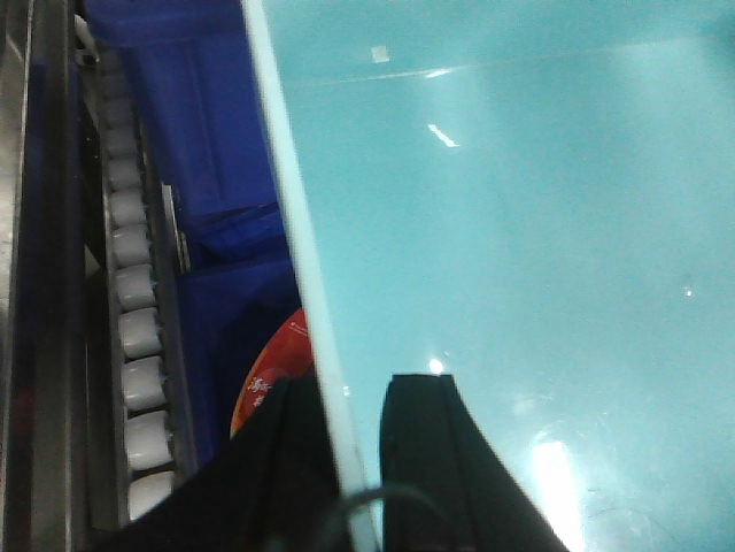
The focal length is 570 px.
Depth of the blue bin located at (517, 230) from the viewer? That's 22.4 cm.
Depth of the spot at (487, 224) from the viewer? That's 22.3 cm.
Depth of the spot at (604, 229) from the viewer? That's 23.0 cm.
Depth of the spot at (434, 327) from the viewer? That's 21.1 cm.
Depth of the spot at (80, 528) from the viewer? That's 33.6 cm.
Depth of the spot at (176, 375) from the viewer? That's 38.9 cm.
